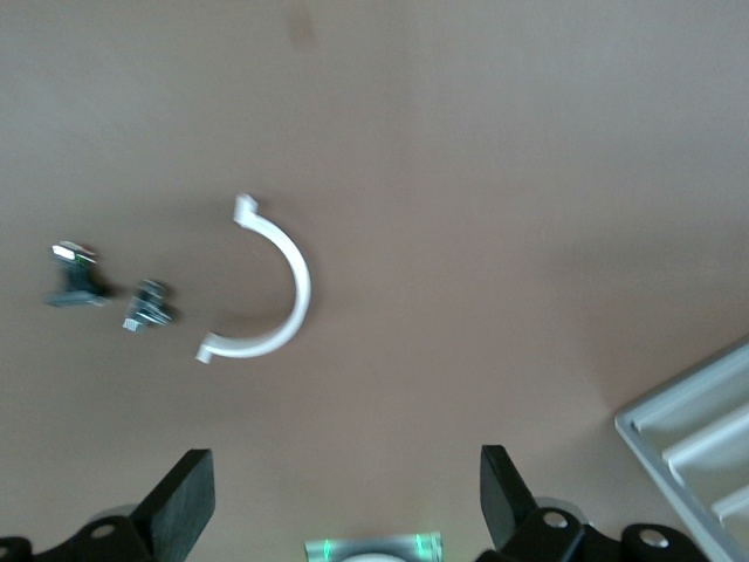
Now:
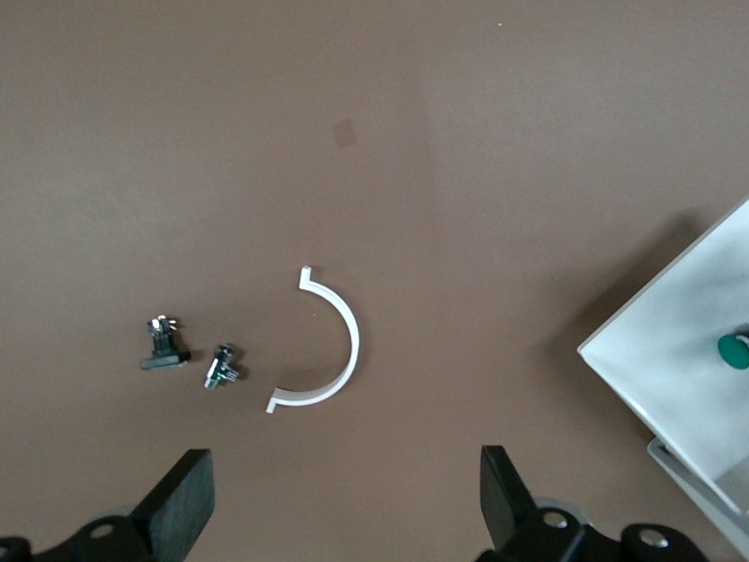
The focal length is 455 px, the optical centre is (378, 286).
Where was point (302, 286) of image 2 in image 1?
[241, 220]
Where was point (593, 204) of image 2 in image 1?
[598, 150]
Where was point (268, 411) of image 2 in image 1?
[202, 361]
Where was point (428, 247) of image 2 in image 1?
[397, 185]
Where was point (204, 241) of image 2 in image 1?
[120, 155]
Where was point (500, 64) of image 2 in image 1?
out of view
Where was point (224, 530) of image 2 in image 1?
[151, 479]
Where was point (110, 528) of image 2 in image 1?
on the gripper
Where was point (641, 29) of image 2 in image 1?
out of view
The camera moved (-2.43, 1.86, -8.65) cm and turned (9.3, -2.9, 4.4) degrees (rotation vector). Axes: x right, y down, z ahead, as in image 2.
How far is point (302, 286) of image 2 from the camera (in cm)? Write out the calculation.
In image 1: (241, 220)
Lens distortion: small
With the camera's turn undone = (241, 220) rotated by (-9.3, 2.9, -4.4) degrees = (265, 304)
Shift in x = 265 - 302 = -37 px
Pixels from centre = 265 - 378 = -113 px
Depth = (focal length * move right - pixels from centre * move ahead) / shift = (455 * (-2.43) - (-113) * (-8.65)) / (-37) = (-1105.65 - 977.45) / (-37) = -2083.1 / (-37) = 56.3 cm
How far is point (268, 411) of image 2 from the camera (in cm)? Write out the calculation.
In image 1: (202, 361)
Lens distortion: small
With the camera's turn undone = (202, 361) rotated by (-9.3, 2.9, -4.4) degrees = (230, 450)
Shift in y = 450 - 411 = 39 px
Pixels from centre = 450 - 286 = 164 px
Depth = (focal length * move down - pixels from centre * move ahead) / shift = (455 * 1.86 - 164 * (-8.65)) / 39 = (846.3 - (-1418.6)) / 39 = 2264.9 / 39 = 58.1 cm
